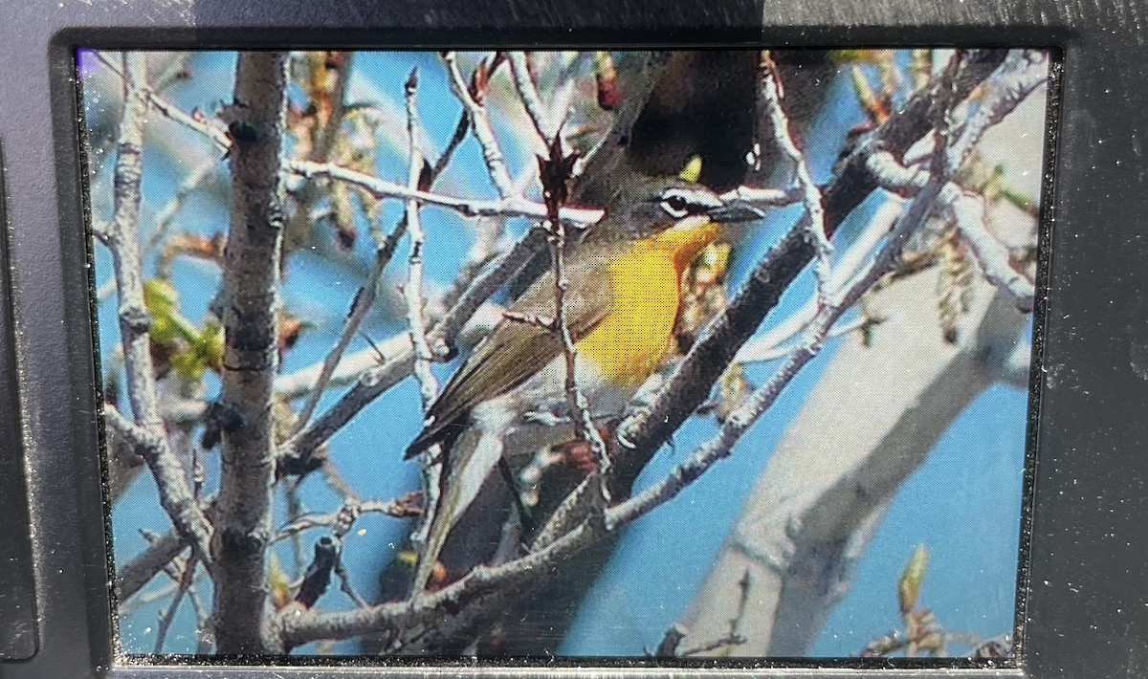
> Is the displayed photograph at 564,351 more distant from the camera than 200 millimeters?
No
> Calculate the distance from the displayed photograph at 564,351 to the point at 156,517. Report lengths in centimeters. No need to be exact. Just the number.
3
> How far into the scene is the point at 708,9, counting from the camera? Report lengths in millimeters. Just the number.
80
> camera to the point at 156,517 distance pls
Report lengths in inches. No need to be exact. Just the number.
3
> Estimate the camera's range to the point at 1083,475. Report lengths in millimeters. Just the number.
84
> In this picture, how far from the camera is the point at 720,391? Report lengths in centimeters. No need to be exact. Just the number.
8
